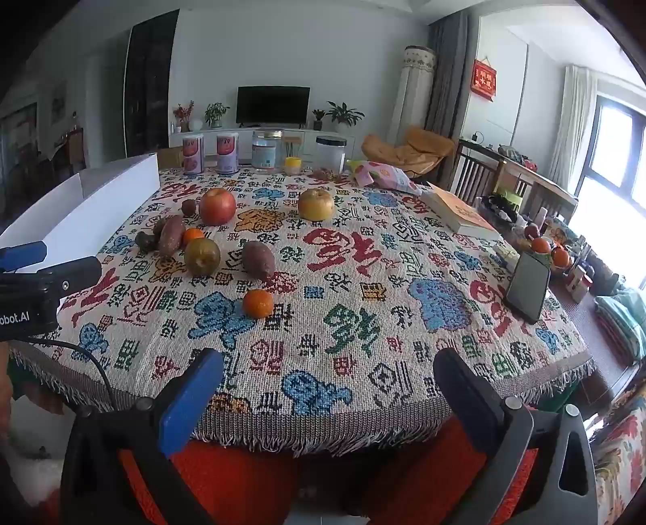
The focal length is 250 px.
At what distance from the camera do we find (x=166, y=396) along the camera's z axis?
6.5 centimetres

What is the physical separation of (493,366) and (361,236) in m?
0.290

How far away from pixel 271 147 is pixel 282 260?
42.3 centimetres

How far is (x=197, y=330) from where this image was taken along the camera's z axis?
0.748 feet

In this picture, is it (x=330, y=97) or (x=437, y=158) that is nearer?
(x=437, y=158)

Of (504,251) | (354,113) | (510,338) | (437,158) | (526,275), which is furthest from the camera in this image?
(354,113)

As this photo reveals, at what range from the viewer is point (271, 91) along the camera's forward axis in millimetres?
2287

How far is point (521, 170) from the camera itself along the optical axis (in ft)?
4.687

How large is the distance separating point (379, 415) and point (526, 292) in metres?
0.336

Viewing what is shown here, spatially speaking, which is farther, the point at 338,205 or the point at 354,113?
the point at 354,113

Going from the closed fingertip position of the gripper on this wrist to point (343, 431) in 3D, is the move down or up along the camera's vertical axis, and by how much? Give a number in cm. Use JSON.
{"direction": "down", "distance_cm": 9.0}

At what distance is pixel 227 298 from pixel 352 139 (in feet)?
9.804

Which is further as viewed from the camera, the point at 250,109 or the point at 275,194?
the point at 250,109

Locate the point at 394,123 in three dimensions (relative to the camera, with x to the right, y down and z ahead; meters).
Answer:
(0.793, -1.811, 2.433)

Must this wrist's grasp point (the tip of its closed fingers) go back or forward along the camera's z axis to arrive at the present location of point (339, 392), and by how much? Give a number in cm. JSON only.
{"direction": "forward", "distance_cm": 7.2}

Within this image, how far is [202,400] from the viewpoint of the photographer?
82 mm

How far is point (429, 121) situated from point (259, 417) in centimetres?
304.9

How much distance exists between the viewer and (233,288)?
0.284 metres

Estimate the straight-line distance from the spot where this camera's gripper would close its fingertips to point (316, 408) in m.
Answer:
0.093

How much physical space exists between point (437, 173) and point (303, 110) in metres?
1.704

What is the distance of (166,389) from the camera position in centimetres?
6.8

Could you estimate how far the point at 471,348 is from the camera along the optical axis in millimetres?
250

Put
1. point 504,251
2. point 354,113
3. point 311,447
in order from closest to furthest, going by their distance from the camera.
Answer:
1. point 311,447
2. point 504,251
3. point 354,113

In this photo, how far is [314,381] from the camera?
20.8cm

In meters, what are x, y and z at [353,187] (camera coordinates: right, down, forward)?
(0.072, -0.241, 0.628)

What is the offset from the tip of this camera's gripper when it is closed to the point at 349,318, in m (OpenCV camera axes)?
(0.024, 0.008, 0.144)

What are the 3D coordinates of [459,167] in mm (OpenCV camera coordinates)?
(1323, -1100, 2043)
